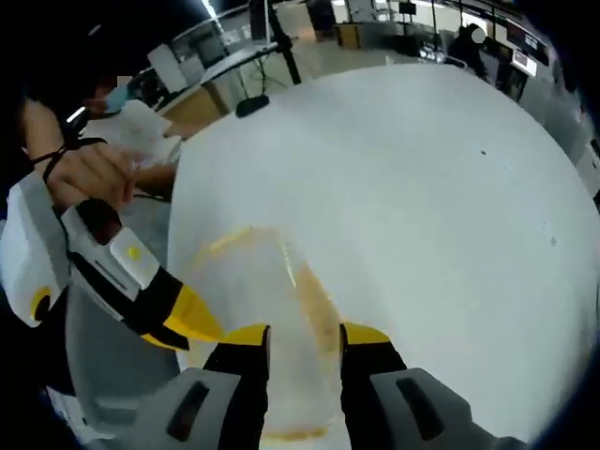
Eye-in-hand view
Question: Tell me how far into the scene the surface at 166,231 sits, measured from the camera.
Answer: 32.8 centimetres

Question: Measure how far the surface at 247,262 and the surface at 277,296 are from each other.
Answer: 6.0 centimetres

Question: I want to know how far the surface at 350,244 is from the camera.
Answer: 21.8 centimetres

